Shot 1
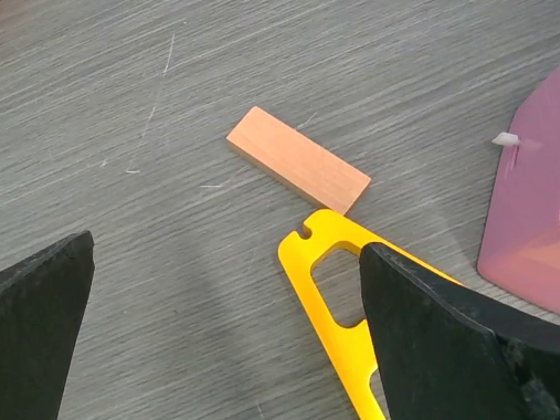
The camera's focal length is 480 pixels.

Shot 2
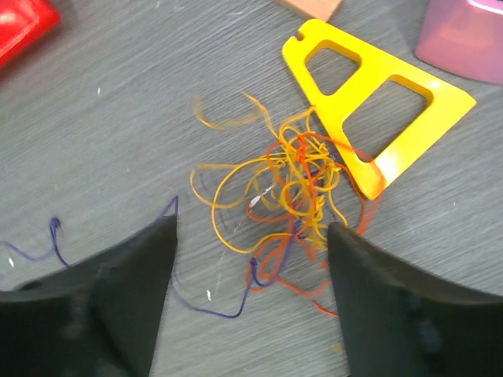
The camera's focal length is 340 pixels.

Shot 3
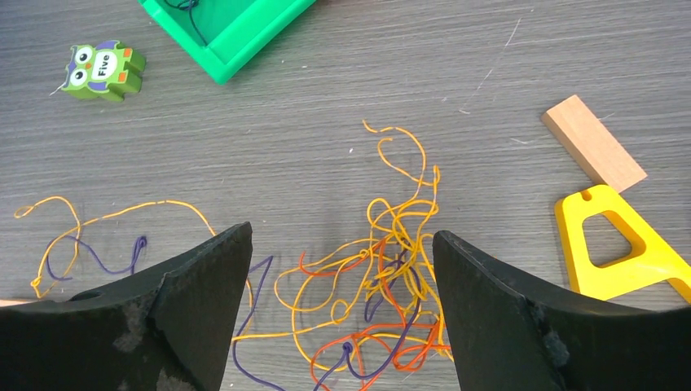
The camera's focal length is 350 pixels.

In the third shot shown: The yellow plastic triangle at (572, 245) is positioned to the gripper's right.
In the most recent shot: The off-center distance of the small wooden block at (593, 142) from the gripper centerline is 0.18 meters right.
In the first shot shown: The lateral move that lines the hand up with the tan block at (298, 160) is 0.04 meters right.
